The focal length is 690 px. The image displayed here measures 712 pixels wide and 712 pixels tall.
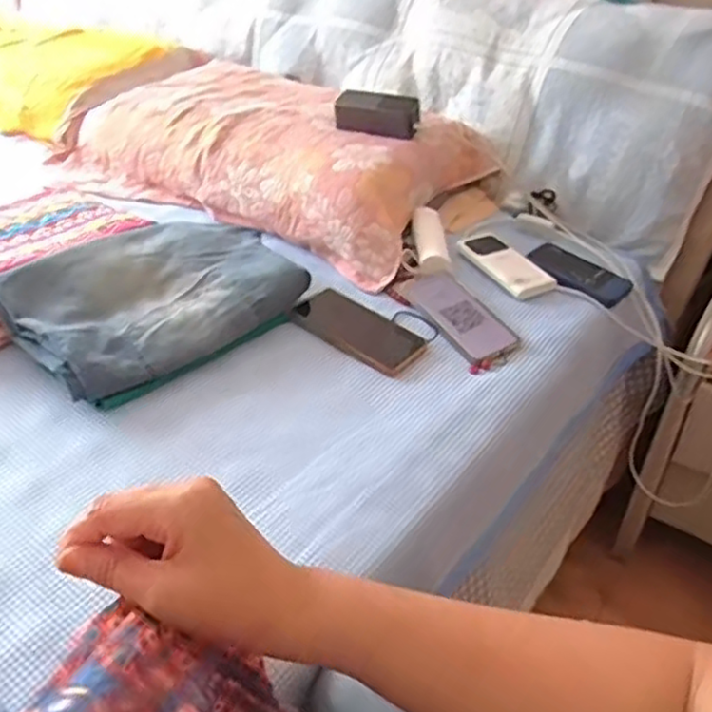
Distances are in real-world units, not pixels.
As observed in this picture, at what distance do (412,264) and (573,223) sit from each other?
30.2 centimetres

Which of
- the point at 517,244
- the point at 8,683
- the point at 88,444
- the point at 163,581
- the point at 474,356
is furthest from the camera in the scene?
the point at 517,244

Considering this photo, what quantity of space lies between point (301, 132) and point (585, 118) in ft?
1.456

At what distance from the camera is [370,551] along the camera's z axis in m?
0.615

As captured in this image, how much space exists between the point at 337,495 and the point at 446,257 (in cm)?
43.3

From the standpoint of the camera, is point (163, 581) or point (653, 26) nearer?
point (163, 581)

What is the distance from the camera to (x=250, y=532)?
0.362 metres

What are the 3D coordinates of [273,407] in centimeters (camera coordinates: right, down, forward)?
(-8.7, 5.4, 72.5)

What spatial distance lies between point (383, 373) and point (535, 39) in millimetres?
668

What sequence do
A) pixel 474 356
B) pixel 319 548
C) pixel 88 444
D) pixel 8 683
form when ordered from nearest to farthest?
pixel 8 683, pixel 319 548, pixel 88 444, pixel 474 356

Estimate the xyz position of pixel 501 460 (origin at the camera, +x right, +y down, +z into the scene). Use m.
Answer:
(0.161, 0.116, 0.769)

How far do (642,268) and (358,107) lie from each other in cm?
49.7

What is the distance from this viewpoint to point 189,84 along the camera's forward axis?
1217 millimetres

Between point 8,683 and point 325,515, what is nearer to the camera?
point 8,683

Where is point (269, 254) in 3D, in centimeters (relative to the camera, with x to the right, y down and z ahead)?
(-11.2, -13.1, 88.4)

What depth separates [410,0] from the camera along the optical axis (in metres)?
1.237

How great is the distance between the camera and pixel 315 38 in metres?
1.330

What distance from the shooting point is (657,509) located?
1.122 metres

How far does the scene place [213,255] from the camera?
0.880m

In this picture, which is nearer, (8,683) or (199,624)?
(199,624)

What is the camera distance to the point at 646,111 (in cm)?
99.7

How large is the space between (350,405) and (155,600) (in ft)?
1.363

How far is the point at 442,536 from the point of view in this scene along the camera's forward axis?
2.224 feet
